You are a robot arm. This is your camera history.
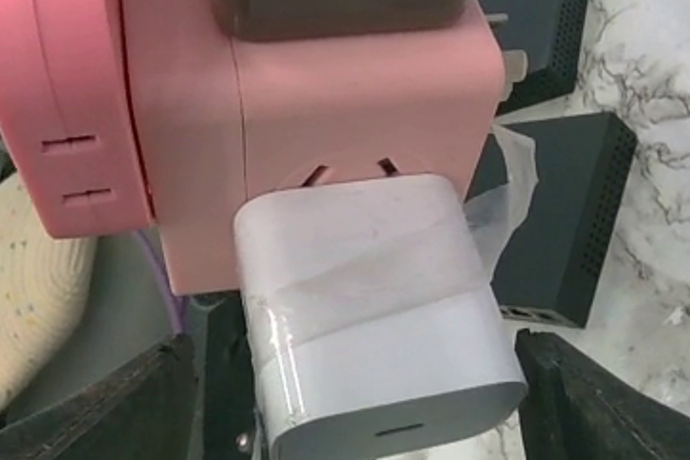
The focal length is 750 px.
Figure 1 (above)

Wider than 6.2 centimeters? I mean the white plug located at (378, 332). nope
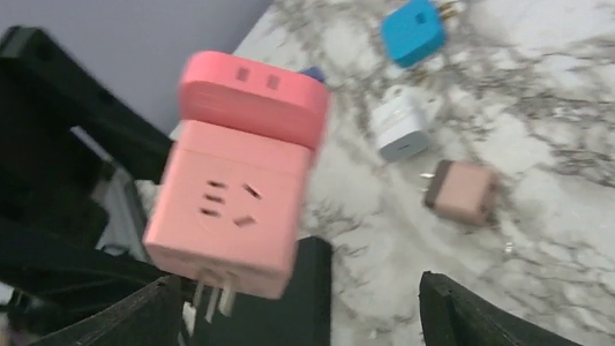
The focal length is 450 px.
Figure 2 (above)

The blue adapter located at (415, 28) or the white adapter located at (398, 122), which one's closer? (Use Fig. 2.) white adapter
